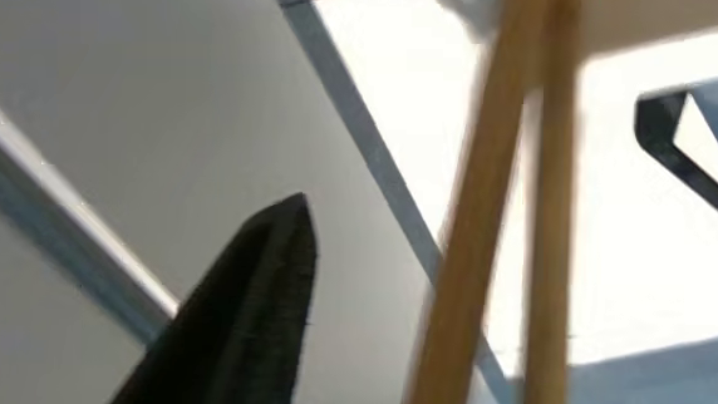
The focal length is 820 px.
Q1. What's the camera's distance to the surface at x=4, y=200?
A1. Around 387 mm.

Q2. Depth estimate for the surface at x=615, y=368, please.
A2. Around 1270 mm.

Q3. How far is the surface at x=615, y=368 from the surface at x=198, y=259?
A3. Around 934 mm.

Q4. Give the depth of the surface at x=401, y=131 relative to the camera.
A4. Around 963 mm.

